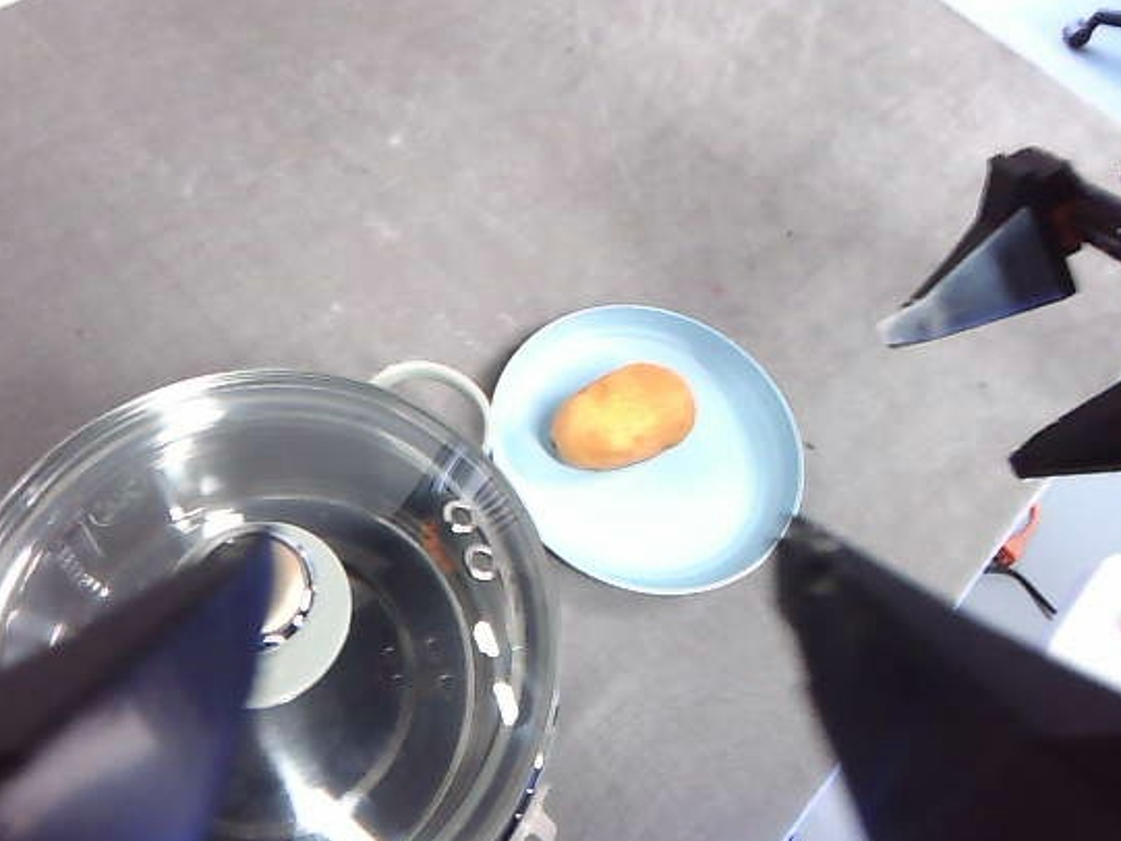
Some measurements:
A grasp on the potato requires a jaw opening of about 56 mm.
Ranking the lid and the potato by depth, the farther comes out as the potato.
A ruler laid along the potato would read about 89 mm.
